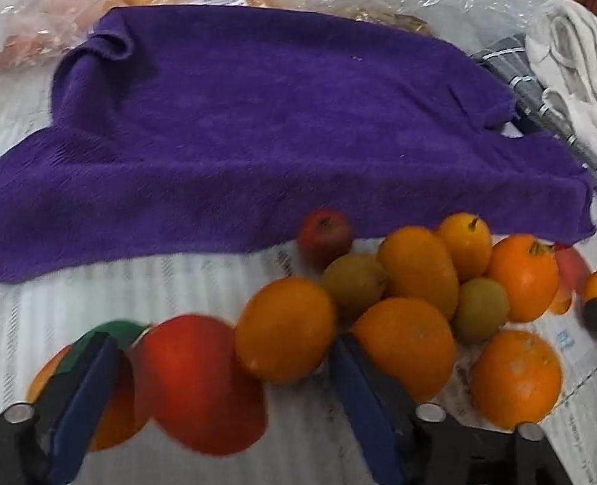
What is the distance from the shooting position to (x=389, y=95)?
0.27m

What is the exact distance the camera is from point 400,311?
0.12 meters

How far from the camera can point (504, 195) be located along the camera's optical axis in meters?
0.18

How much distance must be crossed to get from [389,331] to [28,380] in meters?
0.12

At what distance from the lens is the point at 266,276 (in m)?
0.15

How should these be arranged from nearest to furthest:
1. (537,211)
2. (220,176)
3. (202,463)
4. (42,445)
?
(42,445), (202,463), (220,176), (537,211)

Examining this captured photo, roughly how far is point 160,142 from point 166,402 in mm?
127

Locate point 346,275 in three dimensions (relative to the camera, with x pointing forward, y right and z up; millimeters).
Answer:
(134, 17, -12)

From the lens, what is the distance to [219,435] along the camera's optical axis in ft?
0.35

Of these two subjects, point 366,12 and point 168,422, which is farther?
point 366,12

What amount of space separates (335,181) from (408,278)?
46 millimetres

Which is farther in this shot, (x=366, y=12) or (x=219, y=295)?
(x=366, y=12)

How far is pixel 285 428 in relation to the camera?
11.4cm

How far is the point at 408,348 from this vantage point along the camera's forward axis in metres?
0.11

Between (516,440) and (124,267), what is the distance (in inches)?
5.65

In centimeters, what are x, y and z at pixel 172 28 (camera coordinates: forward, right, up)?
(24.3, -8.9, 16.6)

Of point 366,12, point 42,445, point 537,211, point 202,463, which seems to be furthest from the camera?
point 366,12

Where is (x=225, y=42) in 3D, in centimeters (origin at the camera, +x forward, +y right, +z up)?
(26.2, -5.1, 15.8)

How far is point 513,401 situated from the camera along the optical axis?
113 millimetres

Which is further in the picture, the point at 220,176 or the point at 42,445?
the point at 220,176

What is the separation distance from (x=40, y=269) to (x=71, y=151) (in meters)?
0.05

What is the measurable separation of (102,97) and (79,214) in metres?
0.09

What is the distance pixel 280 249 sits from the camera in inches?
6.24
